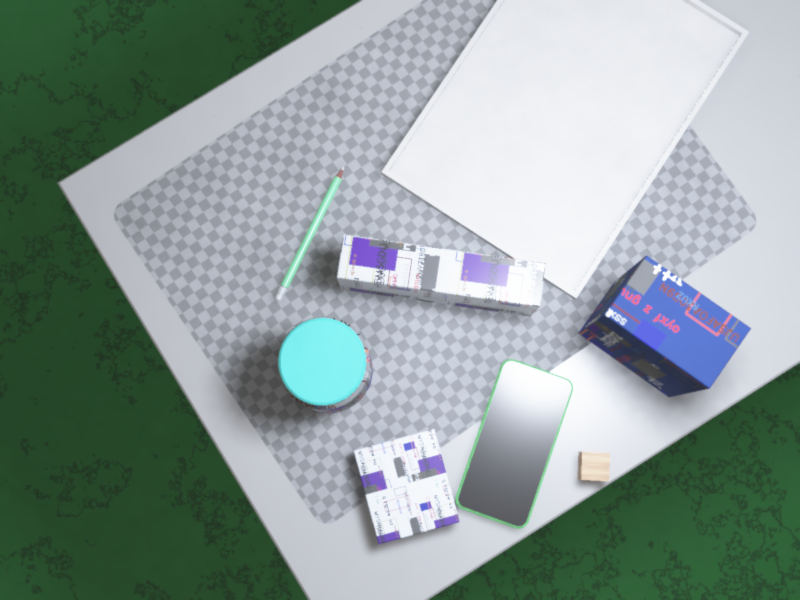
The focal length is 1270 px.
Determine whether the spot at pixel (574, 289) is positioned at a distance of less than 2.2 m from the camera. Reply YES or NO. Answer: YES
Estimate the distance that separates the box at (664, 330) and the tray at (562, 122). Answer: 0.267 m
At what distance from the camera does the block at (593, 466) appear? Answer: 1.126 m
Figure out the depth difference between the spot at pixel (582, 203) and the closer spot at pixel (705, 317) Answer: 0.169 m
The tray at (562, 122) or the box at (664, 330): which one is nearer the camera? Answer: the box
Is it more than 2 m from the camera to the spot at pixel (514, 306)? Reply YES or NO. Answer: NO
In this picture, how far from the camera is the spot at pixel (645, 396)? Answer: 1.159 m
